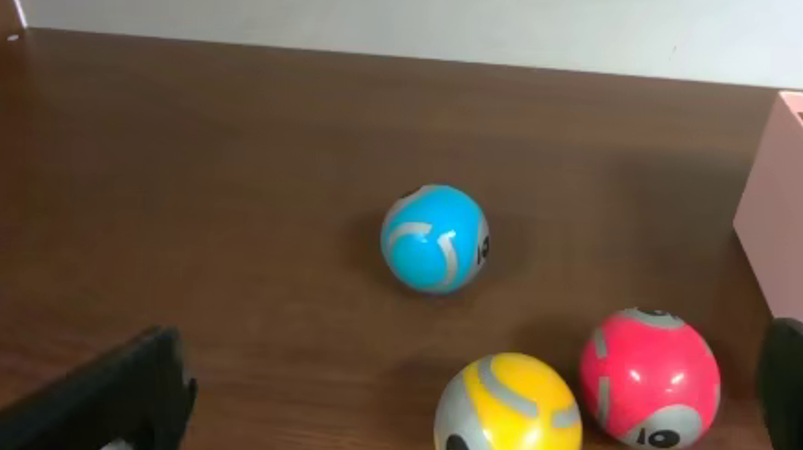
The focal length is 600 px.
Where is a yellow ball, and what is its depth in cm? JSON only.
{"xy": [508, 410], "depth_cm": 22.3}
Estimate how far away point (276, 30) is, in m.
0.650
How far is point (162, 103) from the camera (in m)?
0.533
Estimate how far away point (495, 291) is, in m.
0.350
